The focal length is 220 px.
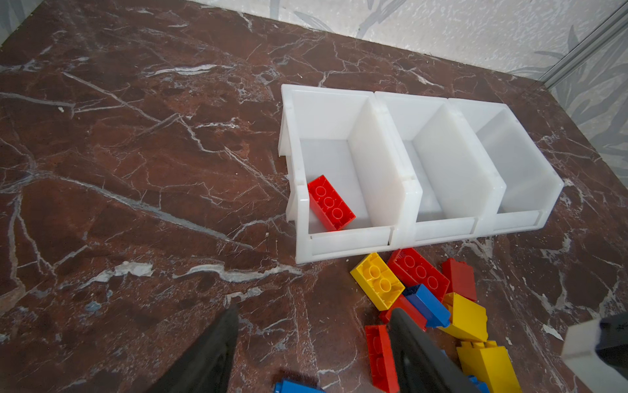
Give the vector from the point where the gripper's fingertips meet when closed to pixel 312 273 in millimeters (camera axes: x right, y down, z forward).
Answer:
(0, 31, 151)

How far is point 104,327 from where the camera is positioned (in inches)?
7.33

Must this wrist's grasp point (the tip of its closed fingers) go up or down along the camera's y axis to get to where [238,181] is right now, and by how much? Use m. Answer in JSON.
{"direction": "up", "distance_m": 0.066}

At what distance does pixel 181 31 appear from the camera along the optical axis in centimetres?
37.7

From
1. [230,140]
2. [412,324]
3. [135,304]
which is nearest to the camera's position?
[412,324]

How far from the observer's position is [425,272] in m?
0.25

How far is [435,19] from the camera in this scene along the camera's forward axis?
0.52m

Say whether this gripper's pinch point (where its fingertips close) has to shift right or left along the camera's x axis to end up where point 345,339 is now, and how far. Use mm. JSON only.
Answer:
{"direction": "right", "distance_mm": 34}

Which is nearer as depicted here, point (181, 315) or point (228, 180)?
point (181, 315)

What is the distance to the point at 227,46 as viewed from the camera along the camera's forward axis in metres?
0.39

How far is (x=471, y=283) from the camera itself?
10.50 inches

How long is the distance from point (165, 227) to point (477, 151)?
0.38 m

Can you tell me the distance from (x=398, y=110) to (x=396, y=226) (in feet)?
0.54

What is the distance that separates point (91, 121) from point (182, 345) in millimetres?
267

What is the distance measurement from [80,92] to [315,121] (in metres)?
0.30

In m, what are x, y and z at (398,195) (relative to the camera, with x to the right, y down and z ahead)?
(0.091, 0.001, 0.237)

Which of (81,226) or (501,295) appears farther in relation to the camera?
(501,295)

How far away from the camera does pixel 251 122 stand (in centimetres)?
32.1

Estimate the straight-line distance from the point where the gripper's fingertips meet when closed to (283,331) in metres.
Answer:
0.14

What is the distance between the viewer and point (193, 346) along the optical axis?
0.07 metres

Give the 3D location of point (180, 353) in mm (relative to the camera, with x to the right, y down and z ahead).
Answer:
(-114, 127, 190)

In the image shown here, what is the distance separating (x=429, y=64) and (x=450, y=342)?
21.29 inches

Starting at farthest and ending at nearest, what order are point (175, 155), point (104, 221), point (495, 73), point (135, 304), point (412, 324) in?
point (495, 73)
point (175, 155)
point (104, 221)
point (135, 304)
point (412, 324)

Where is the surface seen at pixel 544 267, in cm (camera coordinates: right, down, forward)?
(34.1, 10.0, 32.4)

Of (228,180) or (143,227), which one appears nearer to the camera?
(143,227)

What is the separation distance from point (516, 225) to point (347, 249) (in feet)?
0.83

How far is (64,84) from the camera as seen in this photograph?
0.28m
